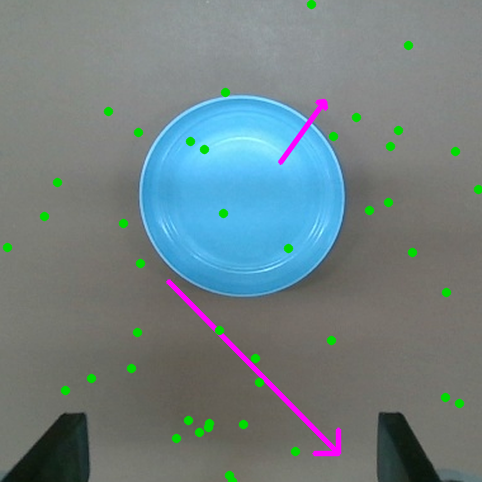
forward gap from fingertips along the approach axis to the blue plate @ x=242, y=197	0.338 m
